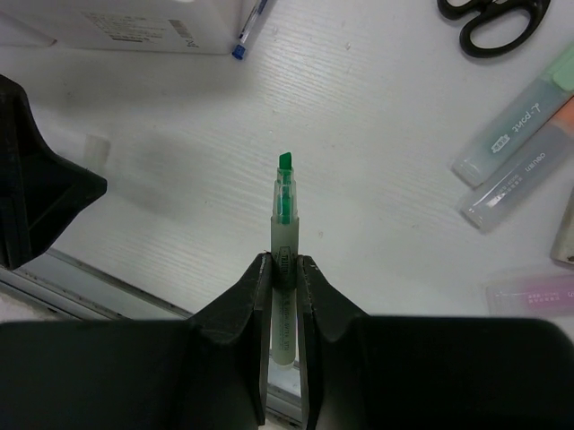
Can you tell how far the spot at pixel x=390, y=296 is from the camera?
1) 40.6 cm
2) 68.2 cm
3) 14.3 cm
4) 24.1 cm
4)
What distance is the blue pen at x=249, y=24 from the camera at?
1) 24.9 cm
2) 14.9 cm
3) 8.9 cm
1)
Report the point-to-point distance between the green marker at x=284, y=219 and the blue pen at x=249, y=24.
1) 18.2 cm
2) 11.9 cm
3) 5.0 cm
4) 7.7 cm
1)
Report the point-to-point distance between the spot at pixel x=390, y=296 and the spot at pixel x=134, y=219.
1) 31.2 cm
2) 12.4 cm
3) 19.6 cm
4) 7.8 cm
3)
Which of the green marker at x=284, y=219 and the spot at pixel x=20, y=201 is at the greater distance from the camera?
1) the green marker at x=284, y=219
2) the spot at pixel x=20, y=201
2)
the spot at pixel x=458, y=95 vs the spot at pixel x=134, y=219, which is further away
1) the spot at pixel x=134, y=219
2) the spot at pixel x=458, y=95
1)
